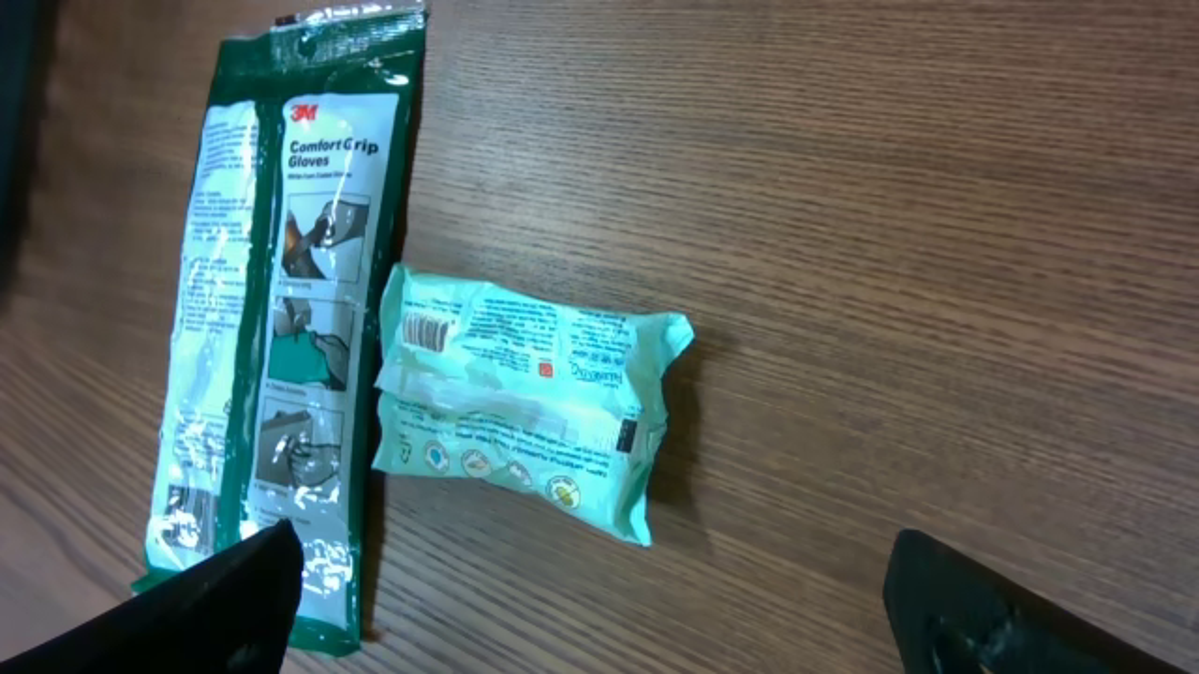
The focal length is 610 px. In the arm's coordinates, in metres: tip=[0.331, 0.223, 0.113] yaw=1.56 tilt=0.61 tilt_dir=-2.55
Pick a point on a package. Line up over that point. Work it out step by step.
Package: pixel (521, 405)
Spot straight below the gripper: (728, 456)
Offset right in the image ≈ -0.066 m
Offset up in the image ≈ 0.018 m
Image right, in the arm's axes = (cos(yaw), sin(yaw)) = (cos(1.56), sin(1.56)) = (0.011, 1.000)
Image up, in the arm's axes = (-sin(yaw), cos(yaw)) = (-1.000, 0.011)
Move = offset right * image right + offset up * image up = -0.066 * (0.011, 1.000) + 0.018 * (-1.000, 0.011) = (-0.019, -0.066) m
Target = tip + move = (0.331, 0.223) + (-0.019, -0.066) = (0.312, 0.157) m
Length of the move = sqrt((-0.019)^2 + (-0.066)^2) = 0.069 m
Lined up before moving (within 0.02 m)? 0.069 >= 0.02, so no
